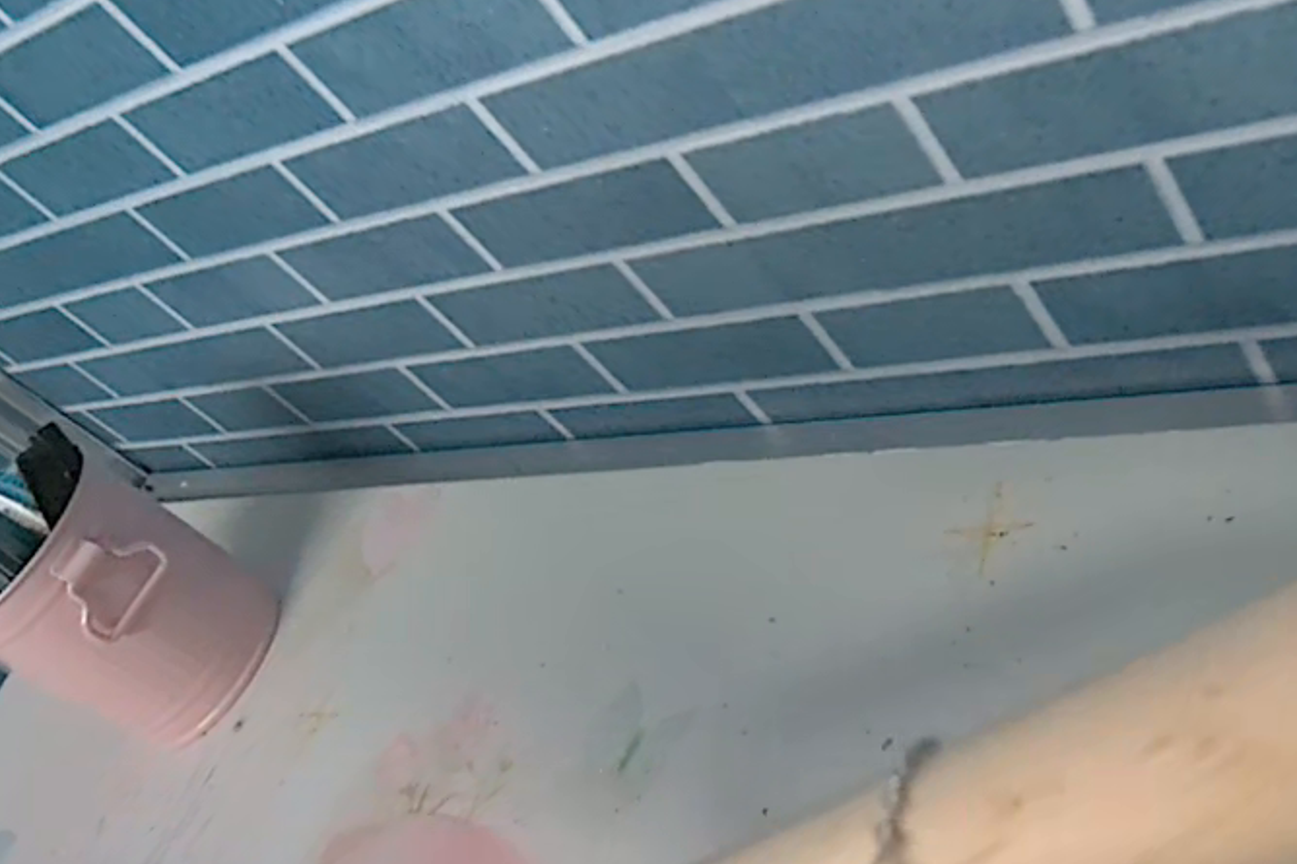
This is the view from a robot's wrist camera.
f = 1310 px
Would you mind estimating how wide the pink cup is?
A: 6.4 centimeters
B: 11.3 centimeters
B: 11.3 centimeters

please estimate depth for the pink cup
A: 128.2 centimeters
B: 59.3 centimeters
B: 59.3 centimeters

